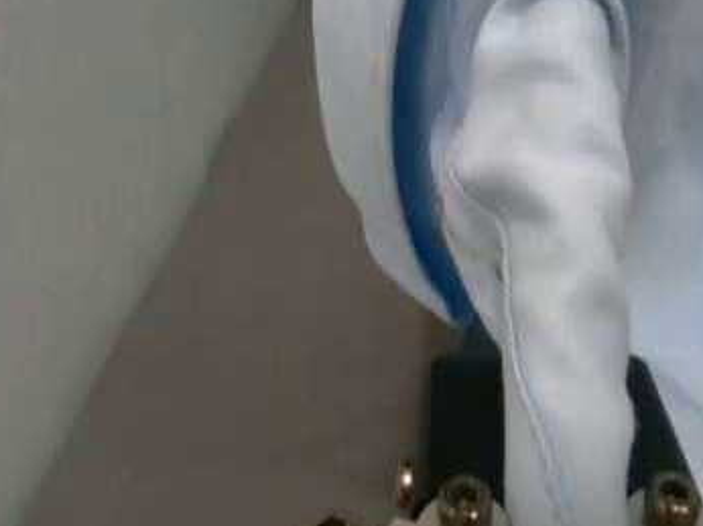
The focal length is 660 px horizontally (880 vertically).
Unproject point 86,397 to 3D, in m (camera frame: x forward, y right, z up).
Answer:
(0.571, -0.213, -0.084)

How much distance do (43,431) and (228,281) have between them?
164mm

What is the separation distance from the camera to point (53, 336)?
0.549m

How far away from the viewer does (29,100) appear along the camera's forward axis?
0.522 meters

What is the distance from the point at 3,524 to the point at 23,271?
5.64 inches

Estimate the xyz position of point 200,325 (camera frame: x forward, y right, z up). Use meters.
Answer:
(0.565, -0.121, -0.040)

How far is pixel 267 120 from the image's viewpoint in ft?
2.148

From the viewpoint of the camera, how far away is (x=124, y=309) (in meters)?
0.598

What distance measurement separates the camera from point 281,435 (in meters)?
0.491

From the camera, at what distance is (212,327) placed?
0.559 metres

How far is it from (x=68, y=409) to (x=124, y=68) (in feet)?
0.692

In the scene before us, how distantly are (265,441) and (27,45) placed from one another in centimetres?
26.7

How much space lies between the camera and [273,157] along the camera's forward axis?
24.85 inches

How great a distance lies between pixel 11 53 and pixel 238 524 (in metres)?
0.291

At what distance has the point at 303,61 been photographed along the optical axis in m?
0.678

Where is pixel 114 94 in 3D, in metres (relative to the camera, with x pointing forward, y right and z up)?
(0.574, -0.185, 0.099)

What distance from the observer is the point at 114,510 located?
0.505m
